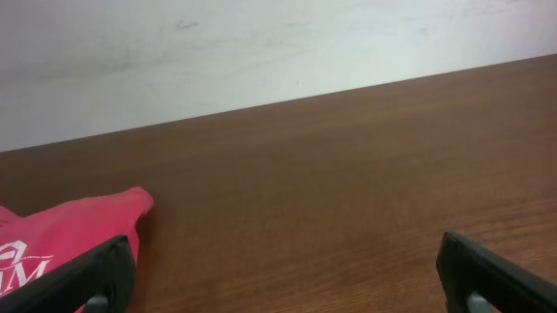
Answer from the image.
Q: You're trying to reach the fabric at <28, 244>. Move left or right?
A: left
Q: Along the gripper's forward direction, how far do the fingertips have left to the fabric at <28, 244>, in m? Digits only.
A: 0.145
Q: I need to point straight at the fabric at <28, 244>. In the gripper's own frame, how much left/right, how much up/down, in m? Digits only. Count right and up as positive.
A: [-0.242, -0.143]
